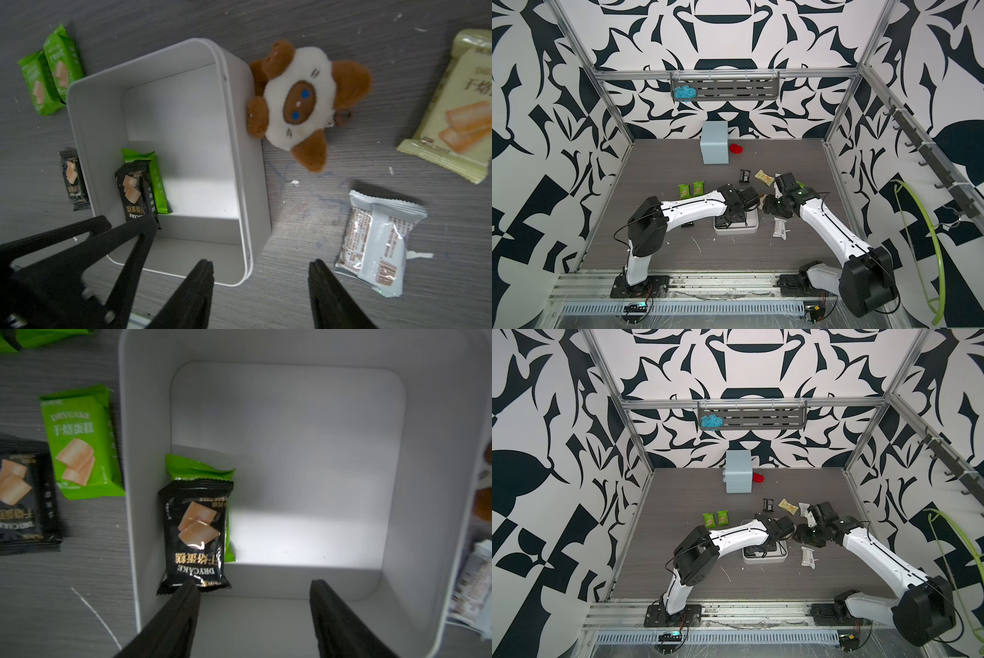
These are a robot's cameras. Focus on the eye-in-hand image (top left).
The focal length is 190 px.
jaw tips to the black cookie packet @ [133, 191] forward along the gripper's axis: 4.6 in
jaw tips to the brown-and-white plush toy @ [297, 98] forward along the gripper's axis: 3.2 in
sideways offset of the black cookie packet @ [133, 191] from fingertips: 6.0 in left
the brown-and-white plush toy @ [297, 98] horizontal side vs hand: right
